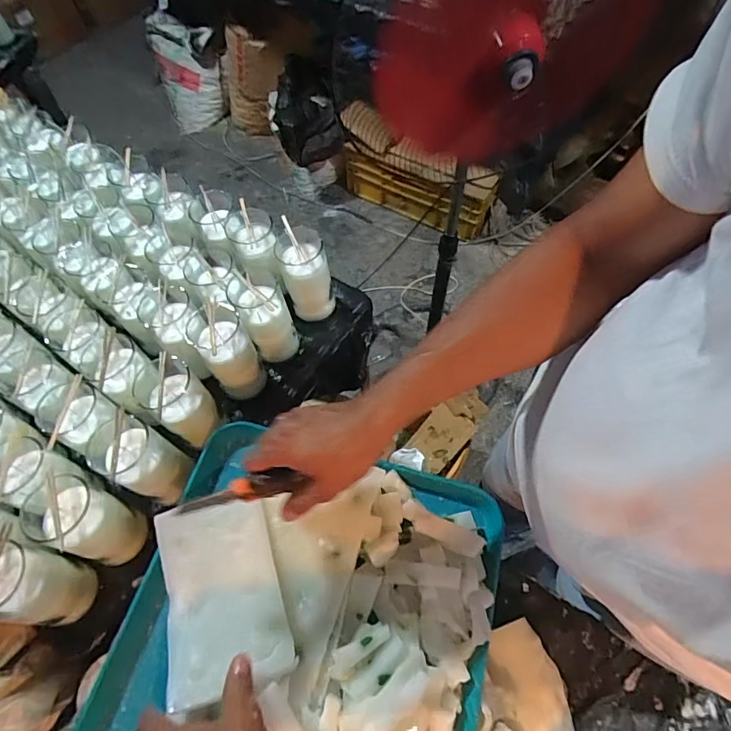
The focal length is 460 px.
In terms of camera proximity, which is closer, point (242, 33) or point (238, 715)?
point (238, 715)

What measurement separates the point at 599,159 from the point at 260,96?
1582 mm

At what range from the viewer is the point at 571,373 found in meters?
0.39

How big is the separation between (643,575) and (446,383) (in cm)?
19.7

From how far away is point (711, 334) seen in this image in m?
0.25

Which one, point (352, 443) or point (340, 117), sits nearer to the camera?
point (352, 443)

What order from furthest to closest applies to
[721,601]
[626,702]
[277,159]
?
[277,159] > [626,702] > [721,601]

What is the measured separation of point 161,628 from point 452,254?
0.94 meters

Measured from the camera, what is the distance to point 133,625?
1.521ft

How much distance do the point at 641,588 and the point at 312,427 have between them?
27.4 cm

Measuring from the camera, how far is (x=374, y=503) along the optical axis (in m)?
0.51

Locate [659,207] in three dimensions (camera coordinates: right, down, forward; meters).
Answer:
(0.189, -0.102, 0.297)

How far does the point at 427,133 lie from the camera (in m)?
0.84

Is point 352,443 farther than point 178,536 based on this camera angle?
No

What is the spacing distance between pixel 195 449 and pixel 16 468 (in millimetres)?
197

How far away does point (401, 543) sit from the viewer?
497 millimetres

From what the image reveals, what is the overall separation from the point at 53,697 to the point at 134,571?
0.47m

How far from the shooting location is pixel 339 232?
194.8cm

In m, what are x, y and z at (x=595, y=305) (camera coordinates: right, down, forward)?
(0.194, -0.051, 0.390)

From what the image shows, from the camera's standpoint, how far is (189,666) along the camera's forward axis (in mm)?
423

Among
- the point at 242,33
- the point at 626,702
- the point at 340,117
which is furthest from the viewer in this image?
the point at 242,33

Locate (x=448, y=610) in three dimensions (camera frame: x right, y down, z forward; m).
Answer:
(0.083, 0.246, 0.463)

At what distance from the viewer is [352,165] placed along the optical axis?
192.9 cm
